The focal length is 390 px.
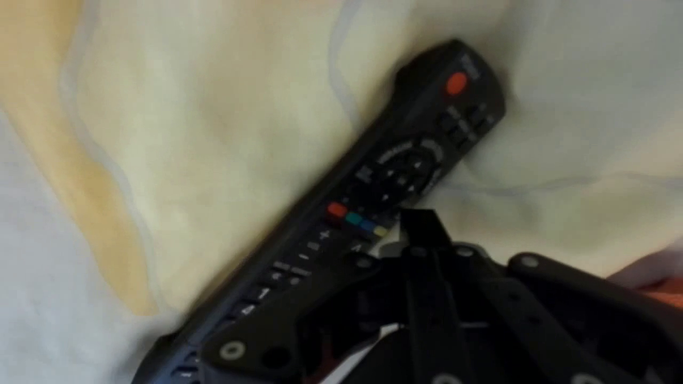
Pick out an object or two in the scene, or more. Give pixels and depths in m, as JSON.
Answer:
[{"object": "remote", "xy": [357, 192], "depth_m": 0.149}, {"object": "red power button", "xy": [456, 83], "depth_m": 0.135}]

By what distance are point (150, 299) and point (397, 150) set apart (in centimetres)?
11.6

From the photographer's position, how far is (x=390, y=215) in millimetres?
159

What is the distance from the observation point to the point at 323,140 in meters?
0.143

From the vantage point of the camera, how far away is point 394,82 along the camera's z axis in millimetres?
140

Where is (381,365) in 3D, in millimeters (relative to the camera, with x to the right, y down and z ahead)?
(8, 37, 84)

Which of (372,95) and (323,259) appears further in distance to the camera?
(323,259)

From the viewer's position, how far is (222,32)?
124 millimetres

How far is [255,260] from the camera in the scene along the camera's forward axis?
15.6 centimetres

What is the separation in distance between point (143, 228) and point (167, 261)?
1.6 cm

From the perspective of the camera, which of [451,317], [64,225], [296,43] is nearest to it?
[451,317]

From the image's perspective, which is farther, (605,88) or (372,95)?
(605,88)

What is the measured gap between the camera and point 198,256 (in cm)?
15.6

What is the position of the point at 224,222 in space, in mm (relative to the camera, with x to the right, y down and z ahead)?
(-46, 11, 151)

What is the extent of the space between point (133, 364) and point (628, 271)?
26.3 cm

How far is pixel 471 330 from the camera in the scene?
0.311ft

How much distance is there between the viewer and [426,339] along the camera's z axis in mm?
81

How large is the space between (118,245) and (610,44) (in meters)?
0.205
